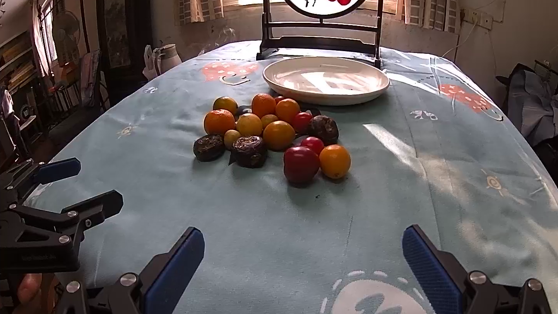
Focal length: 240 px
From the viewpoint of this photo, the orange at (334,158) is twenty-five centimetres away.
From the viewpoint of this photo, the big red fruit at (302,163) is twenty-four centimetres away.
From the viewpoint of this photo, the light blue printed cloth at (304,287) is sixteen centimetres away.
